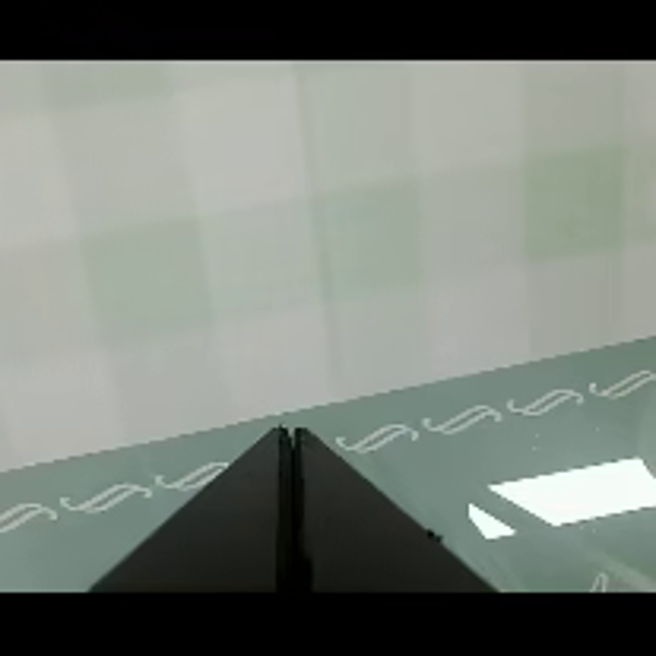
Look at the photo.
[INFO] the spot at pixel (473, 283) distance to camera: 28.7 cm
[INFO] depth of the spot at pixel (242, 359): 27.6 cm
[INFO] real distance the spot at pixel (527, 163) to the spot at pixel (473, 283): 4.7 cm
[INFO] nearest pick (the spot at pixel (80, 166), the spot at pixel (591, 217)): the spot at pixel (80, 166)
